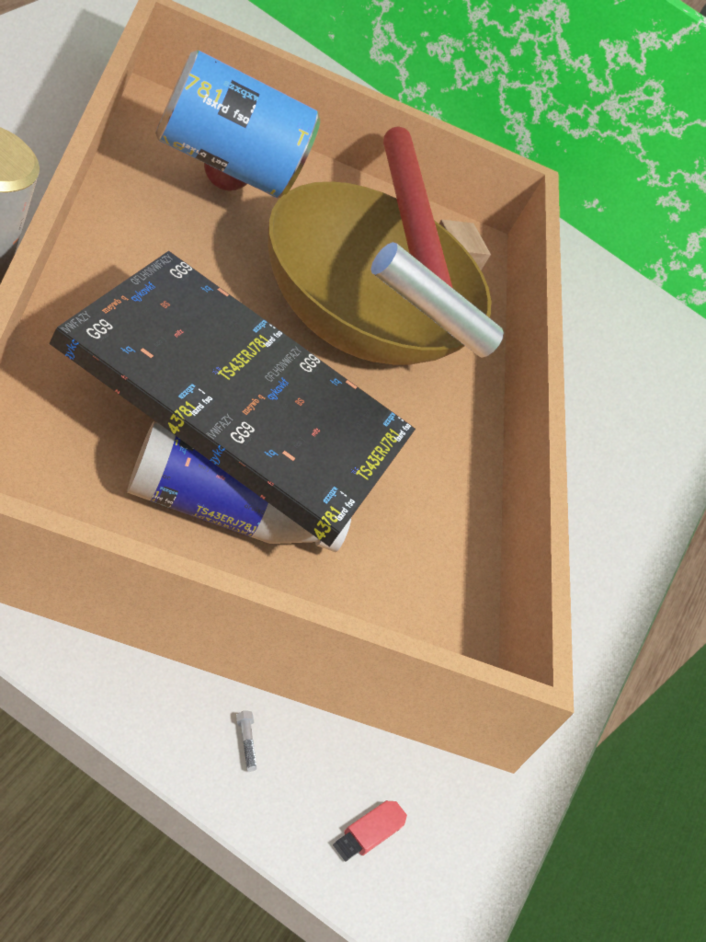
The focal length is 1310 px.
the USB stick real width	17 mm
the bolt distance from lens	754 mm
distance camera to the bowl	1080 mm
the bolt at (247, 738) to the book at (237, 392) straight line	228 mm
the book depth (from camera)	854 mm
